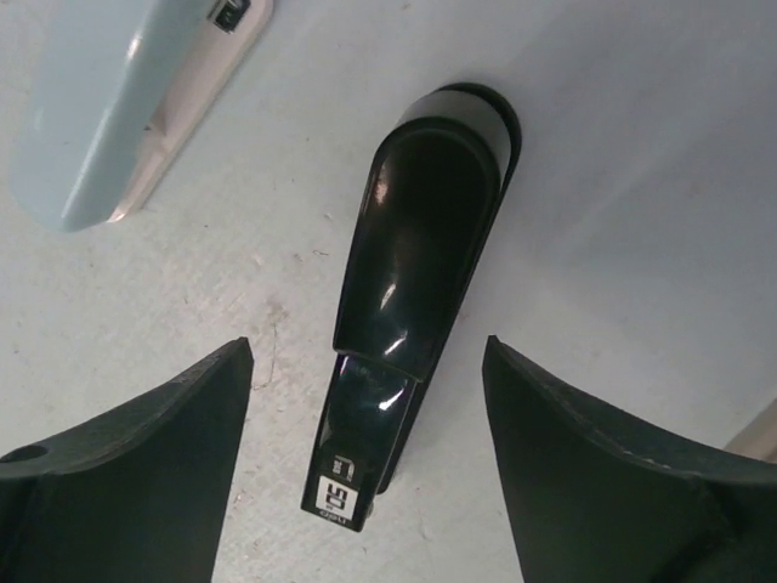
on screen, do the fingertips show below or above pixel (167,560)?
above
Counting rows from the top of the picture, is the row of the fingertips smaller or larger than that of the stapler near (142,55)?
larger
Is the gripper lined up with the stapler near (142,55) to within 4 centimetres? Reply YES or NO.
NO
